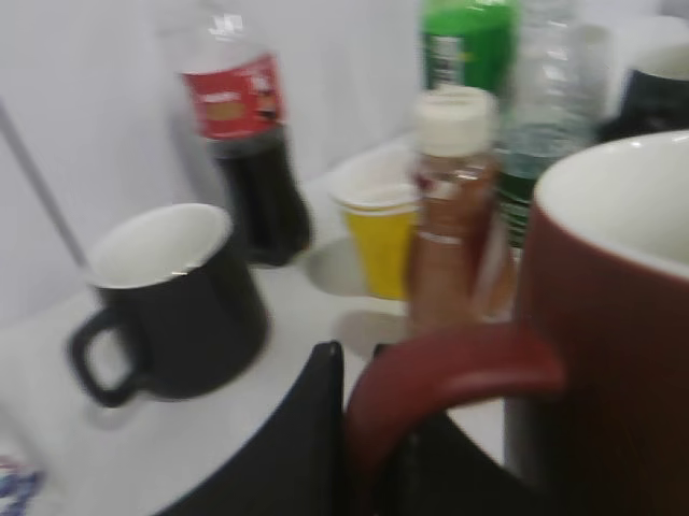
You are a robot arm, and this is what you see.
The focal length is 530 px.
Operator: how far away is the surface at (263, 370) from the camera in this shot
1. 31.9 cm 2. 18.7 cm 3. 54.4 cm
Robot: 1
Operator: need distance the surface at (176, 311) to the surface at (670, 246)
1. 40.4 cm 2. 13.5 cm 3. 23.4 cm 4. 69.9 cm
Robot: 3
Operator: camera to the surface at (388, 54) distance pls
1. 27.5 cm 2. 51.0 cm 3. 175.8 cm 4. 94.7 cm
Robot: 2
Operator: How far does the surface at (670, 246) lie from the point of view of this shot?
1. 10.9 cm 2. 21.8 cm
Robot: 1
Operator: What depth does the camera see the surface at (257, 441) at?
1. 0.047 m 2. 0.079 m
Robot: 2
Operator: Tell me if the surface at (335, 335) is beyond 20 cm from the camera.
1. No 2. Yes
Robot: 2
